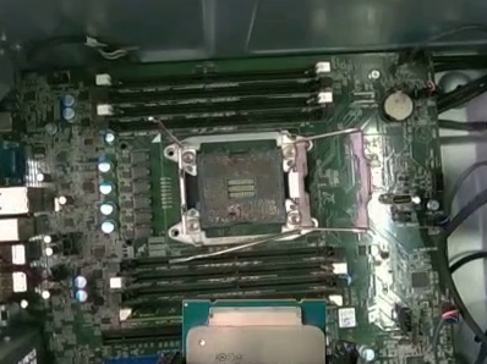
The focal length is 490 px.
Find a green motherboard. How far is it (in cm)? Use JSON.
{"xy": [272, 178], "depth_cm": 33.6}
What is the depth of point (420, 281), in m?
0.340
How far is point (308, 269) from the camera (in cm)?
33.3
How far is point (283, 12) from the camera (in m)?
0.265
